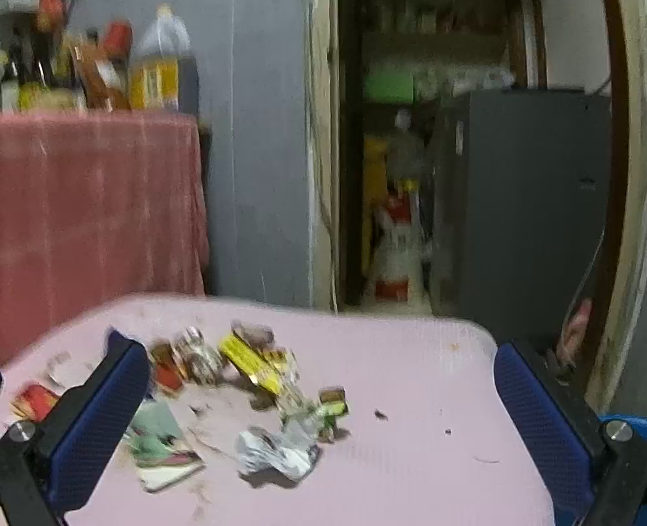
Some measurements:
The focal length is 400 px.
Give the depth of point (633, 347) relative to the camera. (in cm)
74.2
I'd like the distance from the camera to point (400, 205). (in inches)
65.7
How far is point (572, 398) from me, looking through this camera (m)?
0.076
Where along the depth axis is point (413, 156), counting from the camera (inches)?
66.3
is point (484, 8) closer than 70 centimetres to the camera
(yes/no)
no
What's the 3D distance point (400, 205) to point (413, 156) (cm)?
23.5
